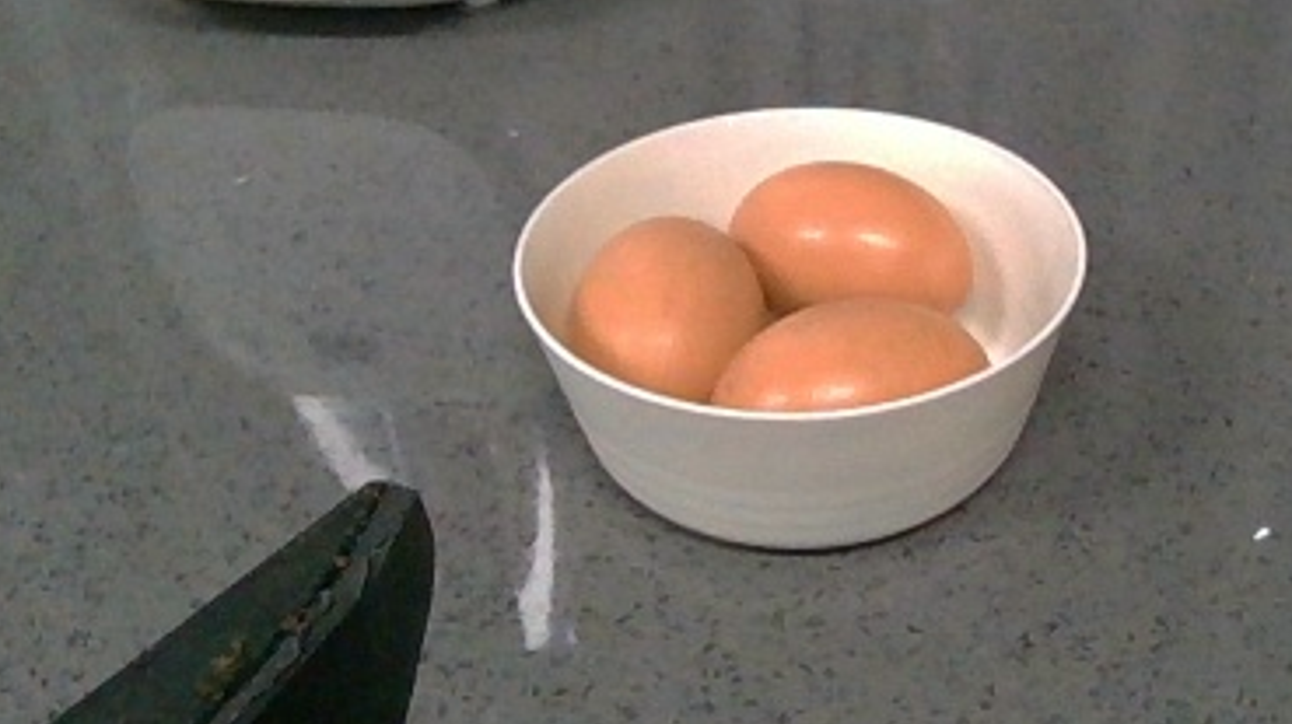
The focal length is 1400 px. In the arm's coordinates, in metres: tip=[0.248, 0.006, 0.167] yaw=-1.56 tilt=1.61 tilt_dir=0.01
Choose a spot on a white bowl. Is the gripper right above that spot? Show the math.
White bowl: pixel (803, 459)
Where the gripper would land: below the picture
Gap right in the picture ~ -0.021 m
Gap up in the picture ~ 0.122 m
Picture right, in the arm's axes = (cos(yaw), sin(yaw)) = (cos(-1.56), sin(-1.56)) = (0.011, -1.000)
Picture up, in the arm's axes = (-sin(yaw), cos(yaw)) = (1.000, 0.011)
Move = gap right * picture right + gap up * picture up = -0.021 * (0.011, -1.000) + 0.122 * (1.000, 0.011) = (0.122, 0.022) m
New position = tip + move = (0.248, 0.006) + (0.122, 0.022) = (0.370, 0.028) m
Distance to move = sqrt(0.122**2 + 0.022**2) = 0.124 m
Lined up (within 0.02 m)? 0.124 >= 0.02, so no
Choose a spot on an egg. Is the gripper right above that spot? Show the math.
Egg: pixel (845, 232)
Where the gripper would land: below the picture
Gap right in the picture ~ -0.014 m
Gap up in the picture ~ 0.193 m
Picture right, in the arm's axes = (cos(yaw), sin(yaw)) = (cos(-1.56), sin(-1.56)) = (0.011, -1.000)
Picture up, in the arm's axes = (-sin(yaw), cos(yaw)) = (1.000, 0.011)
Move = gap right * picture right + gap up * picture up = -0.014 * (0.011, -1.000) + 0.193 * (1.000, 0.011) = (0.193, 0.016) m
New position = tip + move = (0.248, 0.006) + (0.193, 0.016) = (0.441, 0.022) m
Distance to move = sqrt(0.193**2 + 0.016**2) = 0.194 m
Lined up (within 0.02 m)? 0.194 >= 0.02, so no
